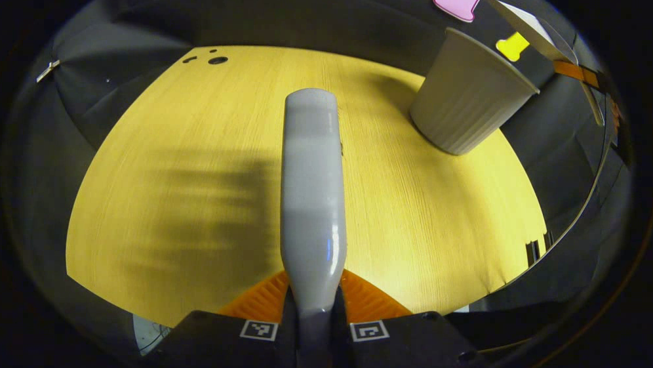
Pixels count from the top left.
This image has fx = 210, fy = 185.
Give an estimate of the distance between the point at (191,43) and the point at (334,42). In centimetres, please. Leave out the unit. 44.9
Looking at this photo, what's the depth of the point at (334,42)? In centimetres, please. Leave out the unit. 46.5
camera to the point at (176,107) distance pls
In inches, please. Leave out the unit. 11.5
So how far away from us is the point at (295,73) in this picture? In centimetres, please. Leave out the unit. 41.2
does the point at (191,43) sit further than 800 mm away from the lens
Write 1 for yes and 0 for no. 0
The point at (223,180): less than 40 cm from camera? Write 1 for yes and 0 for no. 1
